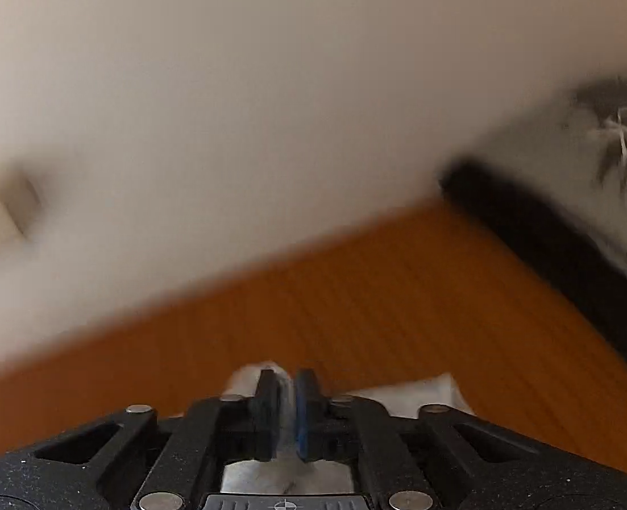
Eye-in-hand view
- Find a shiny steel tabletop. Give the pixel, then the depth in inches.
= shiny steel tabletop not found
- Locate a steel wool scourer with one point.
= no steel wool scourer in view
